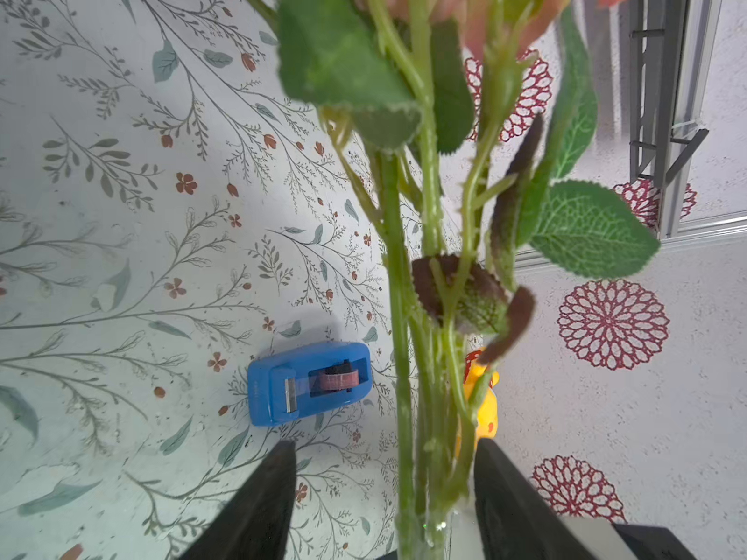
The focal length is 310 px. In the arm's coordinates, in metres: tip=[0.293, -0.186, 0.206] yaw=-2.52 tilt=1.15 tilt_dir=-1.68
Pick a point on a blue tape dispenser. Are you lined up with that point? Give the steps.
Blue tape dispenser: at (307, 382)
Spot straight below the gripper: (138, 411)
Offset right in the picture ≈ 0.107 m
Offset up in the picture ≈ 0.014 m
Picture right, in the arm's axes = (cos(yaw), sin(yaw)) = (cos(-2.52), sin(-2.52)) = (-0.813, -0.582)
Picture up, in the arm's axes = (-sin(yaw), cos(yaw)) = (0.582, -0.813)
Move = offset right * picture right + offset up * picture up = 0.107 * (-0.813, -0.582) + 0.014 * (0.582, -0.813) = (-0.079, -0.074) m
Goal = tip + move = (0.293, -0.186) + (-0.079, -0.074) = (0.214, -0.260) m
Length of the move = sqrt((-0.079)^2 + (-0.074)^2) = 0.108 m
Lined up (within 0.02 m)? 0.108 >= 0.02, so no
